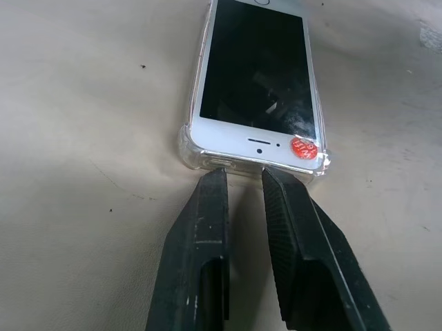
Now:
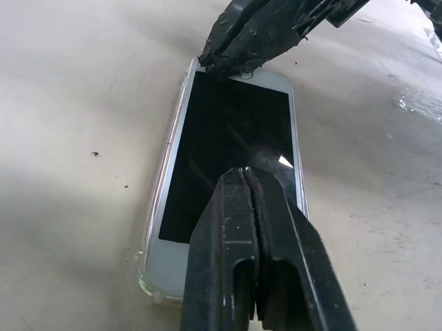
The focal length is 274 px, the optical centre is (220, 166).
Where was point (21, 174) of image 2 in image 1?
[85, 77]
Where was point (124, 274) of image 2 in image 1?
[170, 151]
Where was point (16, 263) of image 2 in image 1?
[88, 136]
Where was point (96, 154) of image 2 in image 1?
[143, 66]
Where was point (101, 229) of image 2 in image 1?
[150, 119]
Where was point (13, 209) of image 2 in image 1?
[82, 101]
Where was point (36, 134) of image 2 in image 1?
[95, 49]
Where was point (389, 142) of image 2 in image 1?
[405, 78]
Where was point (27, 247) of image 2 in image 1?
[95, 127]
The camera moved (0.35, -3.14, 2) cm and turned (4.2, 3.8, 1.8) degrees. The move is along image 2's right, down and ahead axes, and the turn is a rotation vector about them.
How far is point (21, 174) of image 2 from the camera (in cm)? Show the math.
In image 1: (85, 77)
Lens distortion: too large to triangulate
Depth by eye ≈ 9.6 cm
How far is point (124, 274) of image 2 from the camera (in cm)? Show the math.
In image 1: (170, 151)
Lens distortion: small
Without the rotation = (170, 151) rotated by (-4.2, -3.8, -1.8) degrees = (151, 173)
Disparity in y = 173 − 274 = -101 px
Pixels from centre = 173 − 166 = 7 px
Depth = (focal length × move down − pixels from centre × move ahead) / disparity = (274 × (-3.14) − 7 × 2) / (-101) = (-860.36 − 14) / (-101) = -874.36 / (-101) = 8.7 cm
